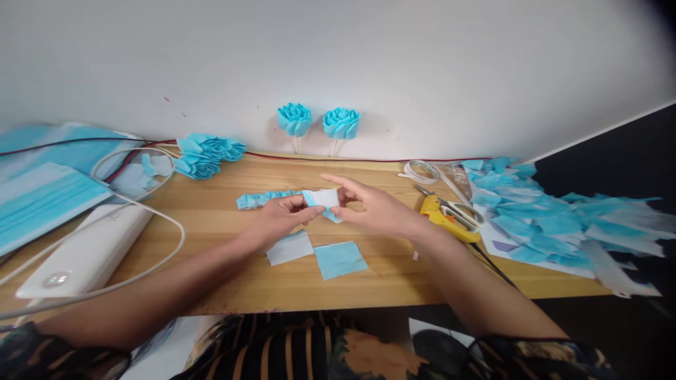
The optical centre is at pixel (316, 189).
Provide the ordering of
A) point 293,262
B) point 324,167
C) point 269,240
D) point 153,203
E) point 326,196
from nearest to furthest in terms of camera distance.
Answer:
1. point 269,240
2. point 326,196
3. point 293,262
4. point 153,203
5. point 324,167

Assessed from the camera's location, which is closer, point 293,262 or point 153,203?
point 293,262

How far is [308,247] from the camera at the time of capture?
0.907 ft

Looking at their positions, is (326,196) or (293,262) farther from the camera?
(293,262)

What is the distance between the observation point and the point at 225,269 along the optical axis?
194mm

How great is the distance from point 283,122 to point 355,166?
0.226 metres

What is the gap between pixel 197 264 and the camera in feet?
0.599

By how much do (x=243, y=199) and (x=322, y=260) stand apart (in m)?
0.200

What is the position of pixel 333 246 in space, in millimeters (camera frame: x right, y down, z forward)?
(30, 131, 285)

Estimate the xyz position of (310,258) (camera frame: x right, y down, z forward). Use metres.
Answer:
(-0.008, 0.148, 0.267)

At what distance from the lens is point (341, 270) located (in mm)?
261

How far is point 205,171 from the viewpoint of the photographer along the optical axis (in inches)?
12.81

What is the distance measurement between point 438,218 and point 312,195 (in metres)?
0.278

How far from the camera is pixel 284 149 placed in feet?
1.356

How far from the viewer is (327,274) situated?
25.5 cm

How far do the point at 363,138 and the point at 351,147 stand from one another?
0.046m

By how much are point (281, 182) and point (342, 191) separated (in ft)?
0.585

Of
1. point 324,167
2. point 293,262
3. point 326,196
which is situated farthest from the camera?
point 324,167

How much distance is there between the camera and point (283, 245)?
0.273 m

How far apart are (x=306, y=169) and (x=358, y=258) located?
268 mm

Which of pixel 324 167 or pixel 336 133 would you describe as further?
pixel 324 167

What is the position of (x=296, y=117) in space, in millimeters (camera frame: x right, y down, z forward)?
(-32, -162, 282)

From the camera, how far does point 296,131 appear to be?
29.5 cm
